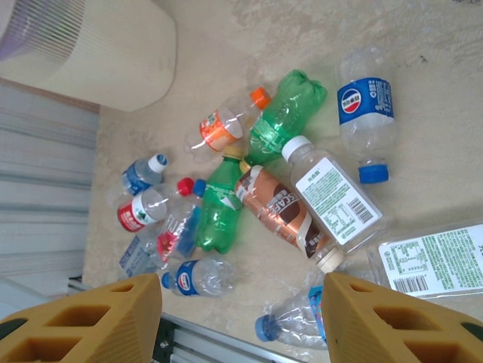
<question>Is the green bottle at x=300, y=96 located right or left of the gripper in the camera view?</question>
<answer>right</answer>
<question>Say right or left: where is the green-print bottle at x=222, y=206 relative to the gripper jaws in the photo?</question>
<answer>left</answer>
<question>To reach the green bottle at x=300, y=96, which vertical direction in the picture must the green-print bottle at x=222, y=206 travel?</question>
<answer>up</answer>
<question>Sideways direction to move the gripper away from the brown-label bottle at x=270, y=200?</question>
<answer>left</answer>
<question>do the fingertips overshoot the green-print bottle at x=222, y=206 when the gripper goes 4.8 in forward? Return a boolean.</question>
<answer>false</answer>
